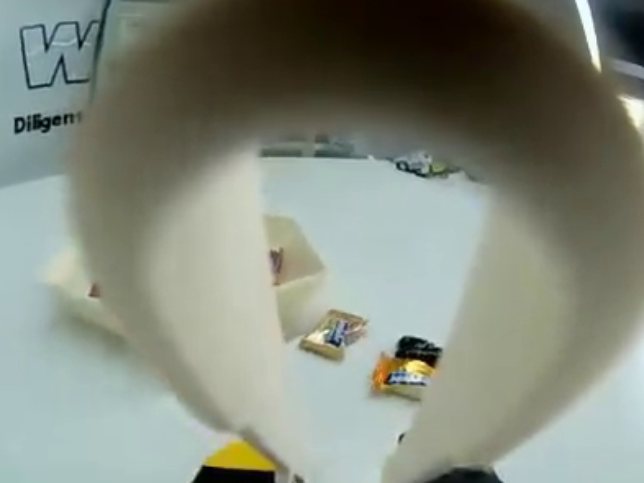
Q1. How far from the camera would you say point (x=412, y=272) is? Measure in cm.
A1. 32.7 cm

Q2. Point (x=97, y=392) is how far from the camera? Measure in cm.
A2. 13.7 cm

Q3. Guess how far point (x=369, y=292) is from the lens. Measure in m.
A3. 0.274 m

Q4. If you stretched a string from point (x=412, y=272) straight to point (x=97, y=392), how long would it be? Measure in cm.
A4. 28.2 cm

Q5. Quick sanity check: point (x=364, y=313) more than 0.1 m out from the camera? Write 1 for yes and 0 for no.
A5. 1

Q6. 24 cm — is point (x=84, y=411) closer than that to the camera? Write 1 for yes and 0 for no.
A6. 1

